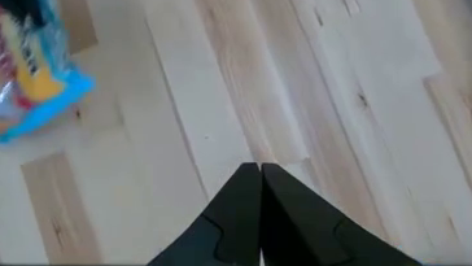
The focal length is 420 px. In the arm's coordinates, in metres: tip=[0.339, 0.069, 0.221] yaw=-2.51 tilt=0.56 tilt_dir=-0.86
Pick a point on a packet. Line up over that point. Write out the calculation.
Packet: at (26, 81)
Where the gripper would land: (247, 192)
Gap right in the picture: about -0.150 m
Gap up in the picture: about 0.071 m
Picture right, in the arm's axes = (cos(yaw), sin(yaw)) = (cos(-2.51), sin(-2.51)) = (-0.807, -0.590)
Picture up, in the arm's axes = (-sin(yaw), cos(yaw)) = (0.590, -0.807)
Move = gap right * picture right + gap up * picture up = -0.150 * (-0.807, -0.590) + 0.071 * (0.590, -0.807) = (0.163, 0.031) m
Goal = tip + move = (0.339, 0.069) + (0.163, 0.031) = (0.502, 0.100) m
Distance to move = sqrt(0.163^2 + 0.031^2) = 0.166 m
Lined up before moving (within 0.02 m)? 0.166 >= 0.02, so no
